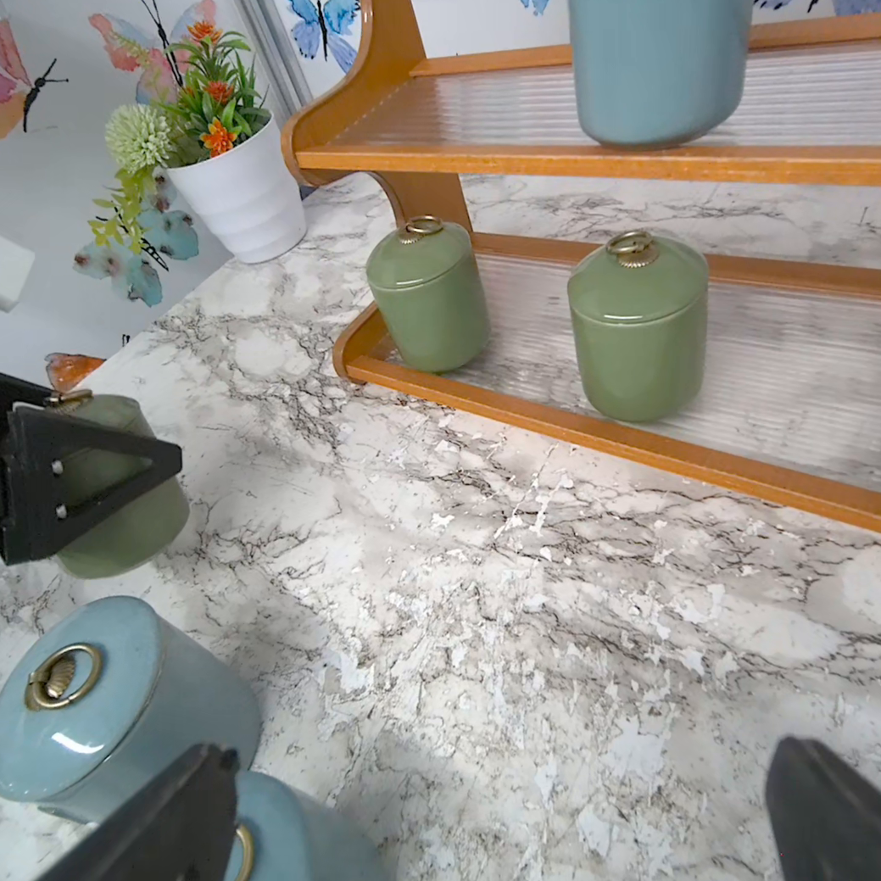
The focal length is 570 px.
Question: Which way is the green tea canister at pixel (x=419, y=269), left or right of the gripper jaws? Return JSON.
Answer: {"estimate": "left"}

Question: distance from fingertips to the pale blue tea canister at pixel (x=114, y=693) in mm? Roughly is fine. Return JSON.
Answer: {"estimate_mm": 207}

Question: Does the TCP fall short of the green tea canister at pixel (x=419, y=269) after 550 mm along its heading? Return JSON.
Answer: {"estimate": false}

